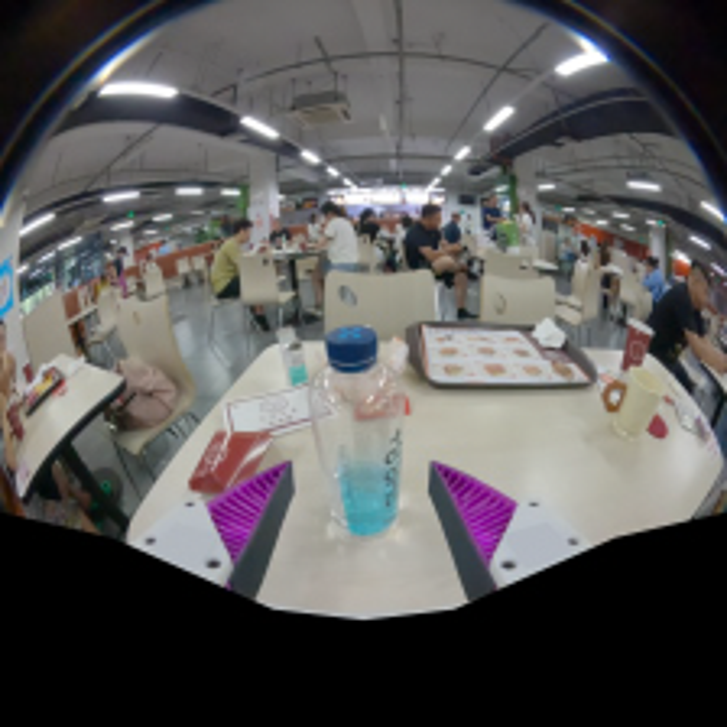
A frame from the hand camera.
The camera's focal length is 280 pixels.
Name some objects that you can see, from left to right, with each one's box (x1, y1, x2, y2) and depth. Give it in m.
- beige chair: [110, 295, 198, 480]; 0.903 m
- pink bag: [114, 360, 179, 432]; 0.813 m
- red packet: [188, 432, 273, 493]; 0.287 m
- beige chair: [240, 253, 302, 325]; 2.045 m
- clear plastic water bottle: [308, 328, 406, 536]; 0.169 m
- beige chair: [325, 269, 435, 341]; 0.863 m
- beige chair: [357, 237, 376, 273]; 3.043 m
- red packet: [357, 396, 412, 422]; 0.169 m
- brown serving tray: [406, 321, 597, 389]; 0.632 m
- beige chair: [480, 273, 555, 325]; 0.789 m
- beige chair: [484, 250, 539, 279]; 1.677 m
- beige chair: [555, 273, 600, 338]; 1.606 m

